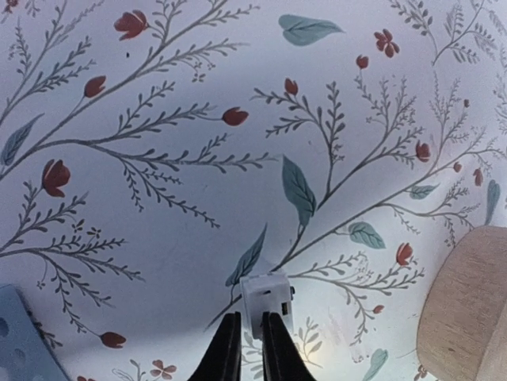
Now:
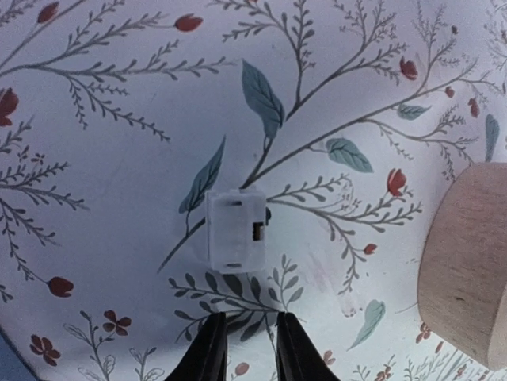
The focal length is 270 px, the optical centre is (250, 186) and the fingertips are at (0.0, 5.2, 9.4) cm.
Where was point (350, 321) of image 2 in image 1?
[358, 366]
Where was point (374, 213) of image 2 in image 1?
[383, 281]
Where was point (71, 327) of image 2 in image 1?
[120, 372]
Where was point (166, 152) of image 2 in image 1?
[216, 237]
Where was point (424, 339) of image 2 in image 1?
[421, 378]
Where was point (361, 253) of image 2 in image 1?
[371, 313]
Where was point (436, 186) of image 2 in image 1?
[438, 253]
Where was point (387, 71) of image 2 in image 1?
[404, 157]
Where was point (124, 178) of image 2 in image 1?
[178, 257]
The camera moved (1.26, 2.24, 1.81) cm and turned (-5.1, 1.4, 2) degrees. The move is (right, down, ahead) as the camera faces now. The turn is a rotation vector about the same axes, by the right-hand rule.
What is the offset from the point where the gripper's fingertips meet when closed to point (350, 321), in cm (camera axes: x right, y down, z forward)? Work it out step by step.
In image 1: (358, 366)
Lens distortion: too large to triangulate
Depth ≈ 10.6 cm
Right of the camera ≈ 4.5 cm
Down from the camera ≈ 6.1 cm
Offset = (right, down, depth) − fingertips = (4.5, 6.1, 10.6) − (0.0, 5.2, 9.4) = (4.5, 0.9, 1.2) cm
If I closed now, would that point be between the fingertips? maybe
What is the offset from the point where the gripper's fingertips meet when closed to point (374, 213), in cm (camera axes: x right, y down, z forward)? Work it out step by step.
In image 1: (383, 281)
Lens distortion: too large to triangulate
Depth ≈ 10.3 cm
Right of the camera ≈ 5.1 cm
Down from the camera ≈ 1.1 cm
Offset = (right, down, depth) − fingertips = (5.1, 1.1, 10.3) − (0.0, 5.2, 9.4) = (5.1, -4.1, 0.9) cm
If I closed now, would that point be between the fingertips? no
